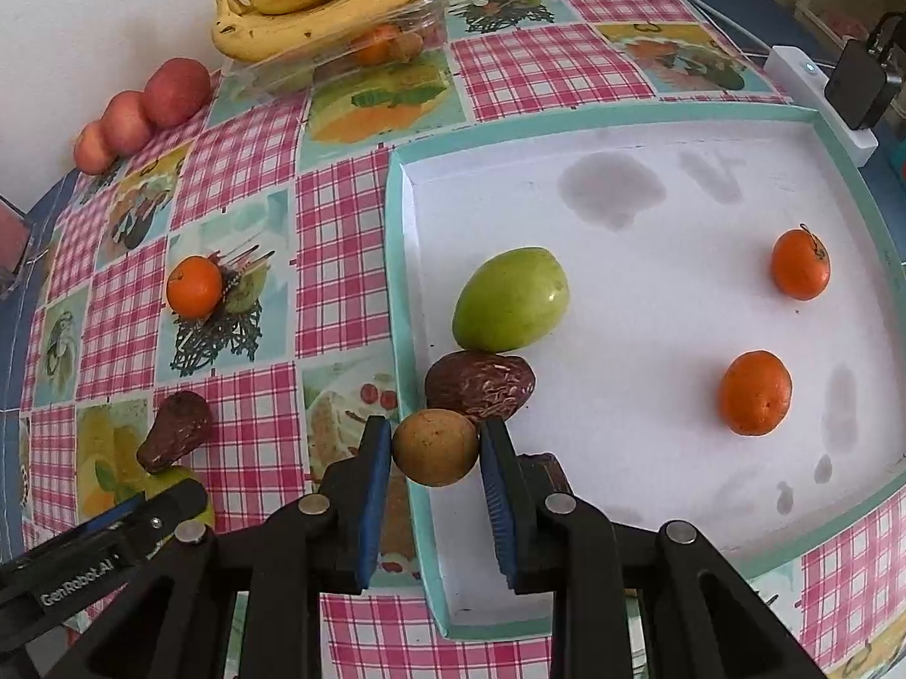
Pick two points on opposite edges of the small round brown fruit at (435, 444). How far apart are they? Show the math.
Actual size ≈ 2.4 cm
Edges: (435, 408), (435, 487)
Apparent size = 487 - 408 = 79 px
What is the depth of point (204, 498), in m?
0.163
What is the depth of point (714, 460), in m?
0.142
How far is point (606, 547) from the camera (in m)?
0.061
